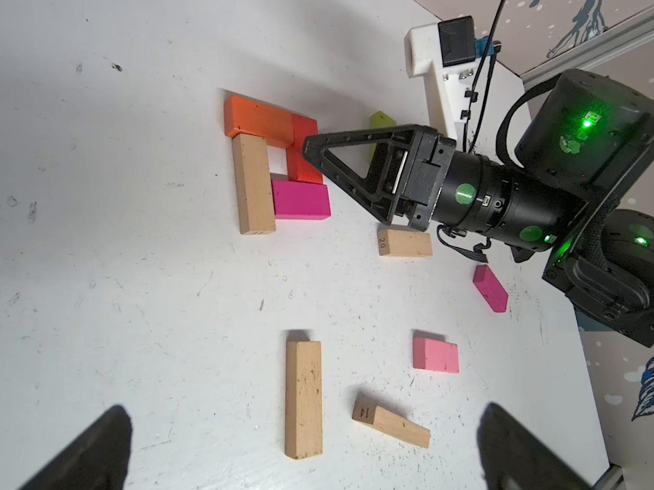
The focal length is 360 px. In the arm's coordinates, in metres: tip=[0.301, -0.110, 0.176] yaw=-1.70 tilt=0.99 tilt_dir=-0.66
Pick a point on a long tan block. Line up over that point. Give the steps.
Long tan block: at (302, 397)
Spot straight below the gripper: (139, 383)
Gap right in the picture ≈ 0.113 m
Gap up in the picture ≈ -0.014 m
Picture right, in the arm's axes = (cos(yaw), sin(yaw)) = (cos(-1.70), sin(-1.70)) = (-0.129, -0.992)
Picture up, in the arm's axes = (-sin(yaw), cos(yaw)) = (0.992, -0.129)
Move = gap right * picture right + gap up * picture up = 0.113 * (-0.129, -0.992) + (-0.014) * (0.992, -0.129) = (-0.028, -0.110) m
New position = tip + move = (0.301, -0.110) + (-0.028, -0.110) = (0.273, -0.220) m
Length of the move = sqrt((-0.028)^2 + (-0.110)^2) = 0.114 m
Lined up already (within 0.02 m)? 0.114 >= 0.02, so no
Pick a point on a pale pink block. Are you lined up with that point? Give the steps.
Pale pink block: at (434, 353)
Spot straight below the gripper: (139, 383)
Gap right in the picture ≈ 0.284 m
Gap up in the picture ≈ 0.014 m
Picture right, in the arm's axes = (cos(yaw), sin(yaw)) = (cos(-1.70), sin(-1.70)) = (-0.129, -0.992)
Picture up, in the arm's axes = (-sin(yaw), cos(yaw)) = (0.992, -0.129)
Move = gap right * picture right + gap up * picture up = 0.284 * (-0.129, -0.992) + 0.014 * (0.992, -0.129) = (-0.023, -0.284) m
New position = tip + move = (0.301, -0.110) + (-0.023, -0.284) = (0.278, -0.394) m
Length of the move = sqrt((-0.023)^2 + (-0.284)^2) = 0.285 m
Lined up (within 0.02 m)? 0.285 >= 0.02, so no
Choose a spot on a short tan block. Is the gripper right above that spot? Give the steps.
Short tan block: at (405, 242)
Spot straight below the gripper: (139, 383)
Gap right in the picture ≈ 0.247 m
Gap up in the picture ≈ 0.120 m
Picture right, in the arm's axes = (cos(yaw), sin(yaw)) = (cos(-1.70), sin(-1.70)) = (-0.129, -0.992)
Picture up, in the arm's axes = (-sin(yaw), cos(yaw)) = (0.992, -0.129)
Move = gap right * picture right + gap up * picture up = 0.247 * (-0.129, -0.992) + 0.120 * (0.992, -0.129) = (0.087, -0.261) m
New position = tip + move = (0.301, -0.110) + (0.087, -0.261) = (0.388, -0.371) m
Length of the move = sqrt(0.087^2 + (-0.261)^2) = 0.275 m
Lined up (within 0.02 m)? 0.275 >= 0.02, so no
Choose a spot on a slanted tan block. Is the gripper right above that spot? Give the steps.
Slanted tan block: at (391, 417)
Spot straight below the gripper: (139, 383)
Gap right in the picture ≈ 0.199 m
Gap up in the picture ≈ -0.033 m
Picture right, in the arm's axes = (cos(yaw), sin(yaw)) = (cos(-1.70), sin(-1.70)) = (-0.129, -0.992)
Picture up, in the arm's axes = (-sin(yaw), cos(yaw)) = (0.992, -0.129)
Move = gap right * picture right + gap up * picture up = 0.199 * (-0.129, -0.992) + (-0.033) * (0.992, -0.129) = (-0.058, -0.193) m
New position = tip + move = (0.301, -0.110) + (-0.058, -0.193) = (0.243, -0.303) m
Length of the move = sqrt((-0.058)^2 + (-0.193)^2) = 0.202 m
Lined up (within 0.02 m)? 0.202 >= 0.02, so no
